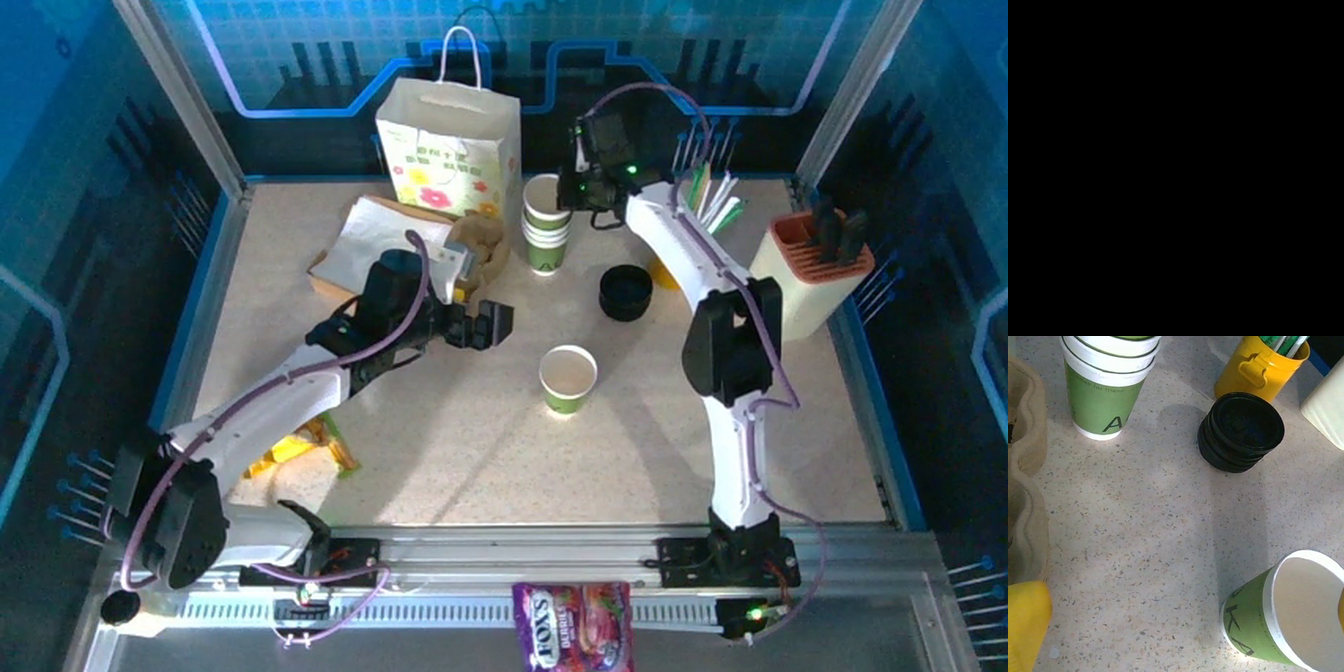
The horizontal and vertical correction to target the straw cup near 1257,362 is 80 millimeters to the right and 52 millimeters up.
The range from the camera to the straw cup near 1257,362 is 375 millimeters.
